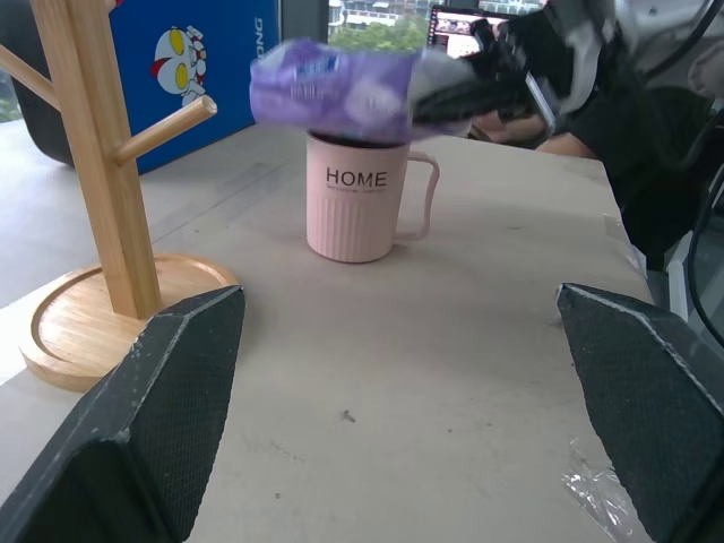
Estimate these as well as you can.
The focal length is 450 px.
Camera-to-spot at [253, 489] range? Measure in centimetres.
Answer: It's 18.1 centimetres away.
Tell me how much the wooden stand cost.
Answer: I can't tell what the wooden stand cost from the photo.
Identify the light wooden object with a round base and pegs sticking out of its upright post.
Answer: It is a wooden stand with pegs, like a mug tree.
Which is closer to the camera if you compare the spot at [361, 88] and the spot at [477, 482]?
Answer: I'd say the spot at [477, 482].
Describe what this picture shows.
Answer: A robot gripper holds a purple package over a pink mug on a pale table, with a wooden peg stand and a blue box with a cartoon figure nearby, seen from between the jaws of another gripper.
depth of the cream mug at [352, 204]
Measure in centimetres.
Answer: Somewhere near 30.6 centimetres.
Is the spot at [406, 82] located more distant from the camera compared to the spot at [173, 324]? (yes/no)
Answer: yes
